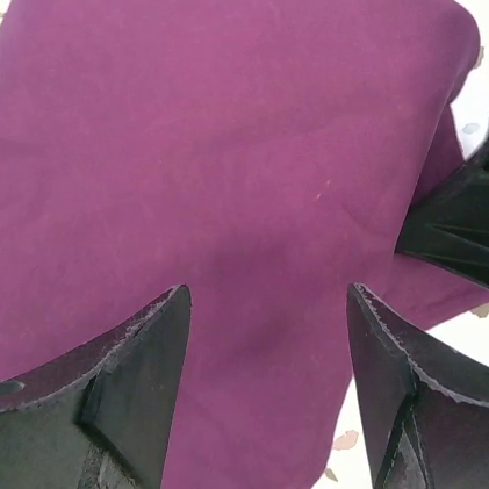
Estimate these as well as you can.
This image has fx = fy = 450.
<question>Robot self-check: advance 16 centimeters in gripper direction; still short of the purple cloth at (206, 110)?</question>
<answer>no</answer>
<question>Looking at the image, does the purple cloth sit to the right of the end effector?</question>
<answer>no</answer>
